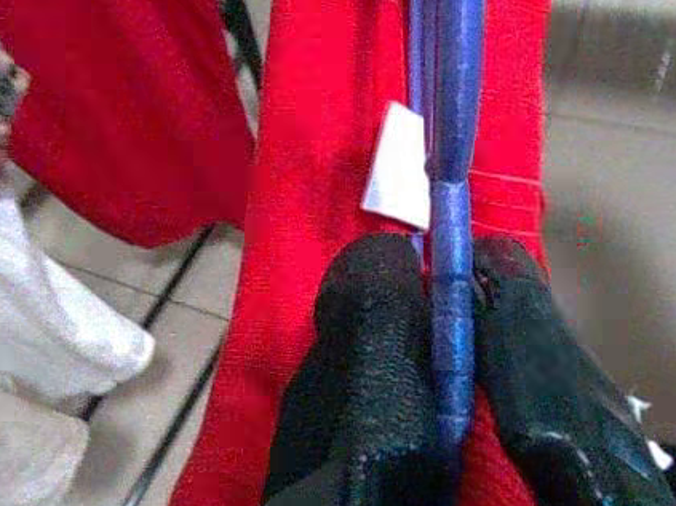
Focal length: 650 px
Range to the blue bar at pixel (457, 74) in inches? Reply in plain English.
Roughly 2.7 inches.

The spot at (45, 284) and the spot at (521, 348): which one is nearer to the camera? Reply in plain English.
The spot at (521, 348) is the nearer one.

what is distance of the spot at (290, 401) to the camera
Give it in inches. Reply in plain English.
The camera is 2.8 inches from the spot at (290, 401).

I'd like to know the distance between the blue bar at pixel (457, 74) and the spot at (521, 348). Give it in inches. Reply in plain English.
My estimate is 1.2 inches.

Let me check the distance from the spot at (155, 11) to the spot at (45, 284). Give it in inches. Reply in plain English.
Close to 11.2 inches.

